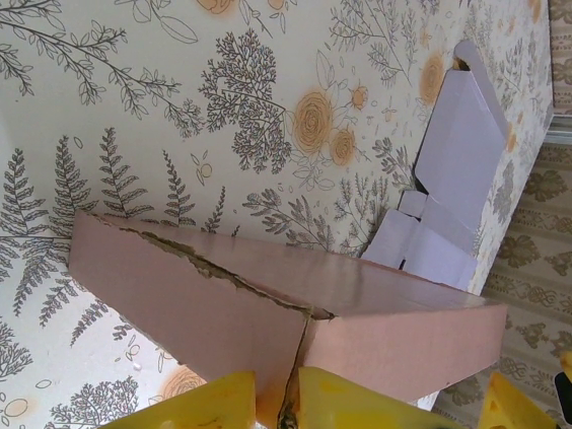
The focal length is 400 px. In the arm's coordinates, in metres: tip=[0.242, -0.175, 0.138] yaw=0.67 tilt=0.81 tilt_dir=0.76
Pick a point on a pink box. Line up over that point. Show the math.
Pink box: pixel (196, 315)
Spot straight below the gripper: (211, 345)
Error right in the image ≈ 0.001 m
Error up in the image ≈ 0.007 m
Image right, in the arm's axes = (cos(yaw), sin(yaw)) = (cos(0.67), sin(0.67)) = (0.784, 0.621)
Image up, in the arm's axes = (-sin(yaw), cos(yaw)) = (-0.621, 0.784)
Move = error right × image right + error up × image up = 0.001 × (0.784, 0.621) + 0.007 × (-0.621, 0.784) = (-0.004, 0.006) m
Goal = tip + move = (0.242, -0.175) + (-0.004, 0.006) = (0.238, -0.169) m
Distance to move = √((-0.004)² + 0.006²) = 0.007 m
Lined up already (within 0.02 m)? 0.007 < 0.02, so yes
